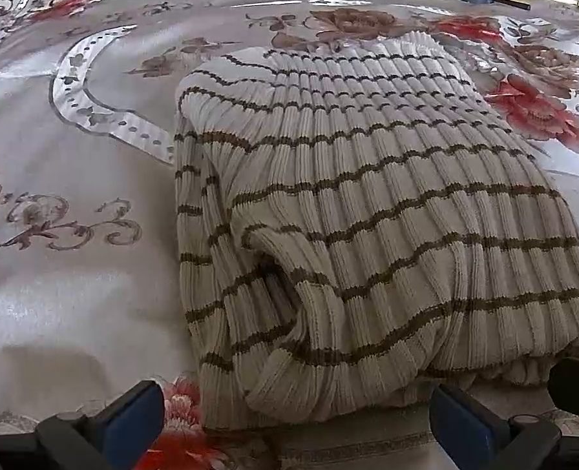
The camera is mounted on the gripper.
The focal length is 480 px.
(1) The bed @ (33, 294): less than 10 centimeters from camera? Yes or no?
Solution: no
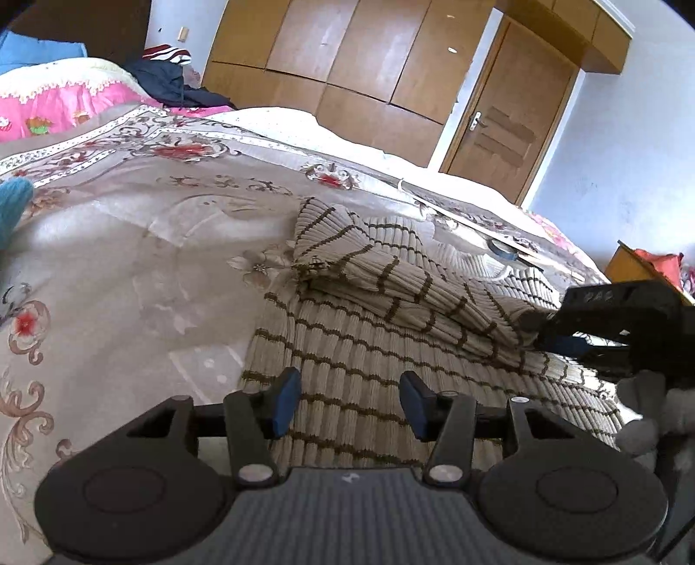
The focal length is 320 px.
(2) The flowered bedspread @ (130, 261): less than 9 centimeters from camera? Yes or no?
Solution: no
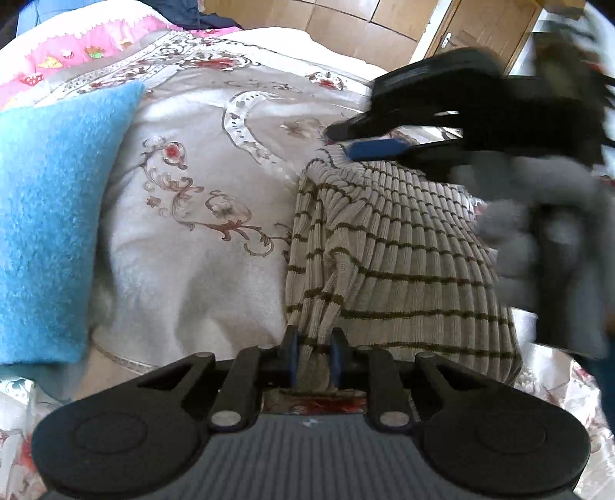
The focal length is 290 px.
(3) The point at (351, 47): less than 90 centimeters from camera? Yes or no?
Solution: no
